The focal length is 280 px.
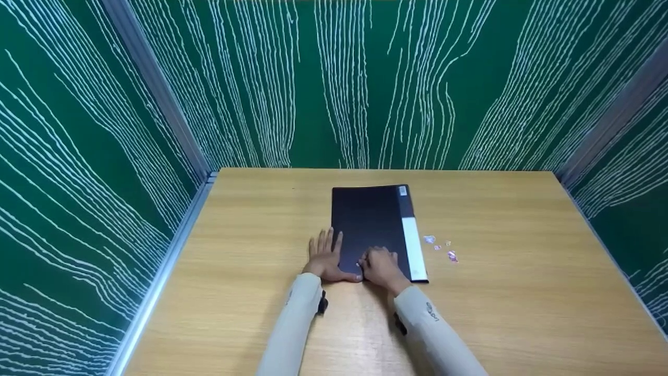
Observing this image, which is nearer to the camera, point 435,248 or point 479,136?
point 435,248

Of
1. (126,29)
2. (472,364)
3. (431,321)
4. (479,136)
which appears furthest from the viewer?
(479,136)

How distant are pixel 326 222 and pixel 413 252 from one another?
0.816 feet

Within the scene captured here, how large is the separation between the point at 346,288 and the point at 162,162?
24.55 inches

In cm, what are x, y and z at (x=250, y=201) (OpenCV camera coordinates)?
(-22.2, 3.5, 87.0)

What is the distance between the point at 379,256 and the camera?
2.071 feet

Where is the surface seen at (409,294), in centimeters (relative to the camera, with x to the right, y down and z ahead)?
(17.2, 20.1, 53.3)

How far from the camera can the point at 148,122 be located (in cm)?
73.8

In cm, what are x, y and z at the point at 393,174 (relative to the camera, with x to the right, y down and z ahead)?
(23.7, -5.2, 90.3)

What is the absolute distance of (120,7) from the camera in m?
0.61

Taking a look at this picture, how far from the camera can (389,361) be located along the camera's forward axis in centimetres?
55.2

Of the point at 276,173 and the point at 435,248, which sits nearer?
the point at 435,248

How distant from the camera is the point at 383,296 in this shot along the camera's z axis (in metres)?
0.64

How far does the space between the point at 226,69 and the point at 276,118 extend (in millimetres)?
182

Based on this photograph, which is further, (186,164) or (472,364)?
(186,164)

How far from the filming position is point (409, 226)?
0.76 meters

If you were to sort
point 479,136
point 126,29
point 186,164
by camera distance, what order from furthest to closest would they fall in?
point 186,164 > point 479,136 > point 126,29

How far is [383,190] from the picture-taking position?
0.87 meters

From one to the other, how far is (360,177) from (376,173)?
0.186ft

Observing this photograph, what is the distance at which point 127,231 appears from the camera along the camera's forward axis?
0.67 metres

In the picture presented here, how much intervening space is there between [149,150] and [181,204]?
22.2 centimetres

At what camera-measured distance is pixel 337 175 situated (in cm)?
92.8

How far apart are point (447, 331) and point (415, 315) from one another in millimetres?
56
